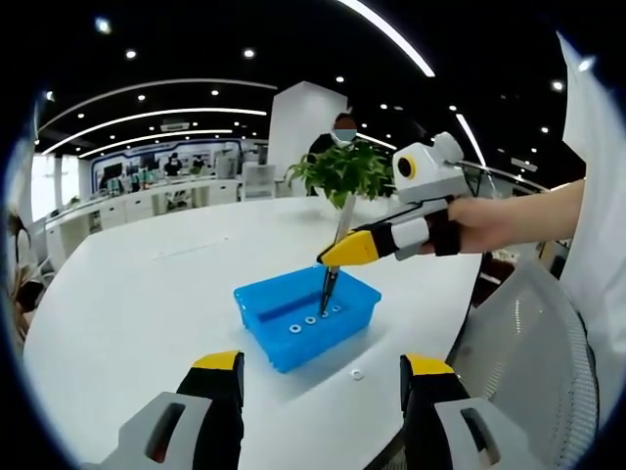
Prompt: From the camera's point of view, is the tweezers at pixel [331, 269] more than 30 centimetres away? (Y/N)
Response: N

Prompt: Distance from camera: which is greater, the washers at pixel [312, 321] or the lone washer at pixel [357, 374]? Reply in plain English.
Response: The washers is deeper.

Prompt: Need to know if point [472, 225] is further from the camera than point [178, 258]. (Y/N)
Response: N

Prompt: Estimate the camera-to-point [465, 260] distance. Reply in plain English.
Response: That's 57.4 centimetres.

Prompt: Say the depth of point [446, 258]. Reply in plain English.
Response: Roughly 57.9 centimetres from the viewpoint.

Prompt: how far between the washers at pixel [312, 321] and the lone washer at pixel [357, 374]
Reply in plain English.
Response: Around 10.2 centimetres.

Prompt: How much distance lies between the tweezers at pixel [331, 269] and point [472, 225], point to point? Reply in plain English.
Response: About 15.8 centimetres.

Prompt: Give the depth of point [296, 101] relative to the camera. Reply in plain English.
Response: Roughly 253.1 centimetres.

